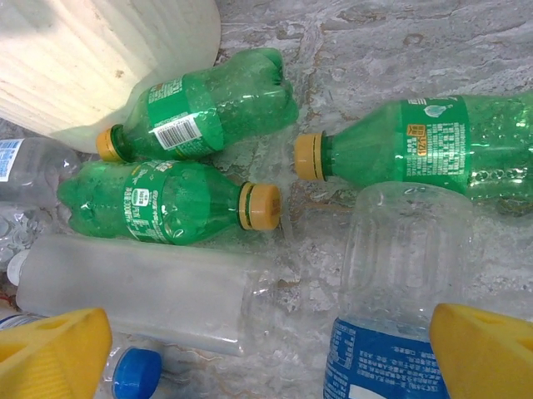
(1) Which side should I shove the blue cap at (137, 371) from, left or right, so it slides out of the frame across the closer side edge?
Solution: right
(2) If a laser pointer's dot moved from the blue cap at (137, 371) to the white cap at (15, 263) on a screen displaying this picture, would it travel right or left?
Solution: left
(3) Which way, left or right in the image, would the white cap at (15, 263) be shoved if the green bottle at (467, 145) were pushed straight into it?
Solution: left
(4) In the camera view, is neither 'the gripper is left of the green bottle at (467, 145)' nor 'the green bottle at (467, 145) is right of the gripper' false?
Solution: yes
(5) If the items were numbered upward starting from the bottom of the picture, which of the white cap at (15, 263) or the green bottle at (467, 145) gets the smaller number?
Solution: the white cap
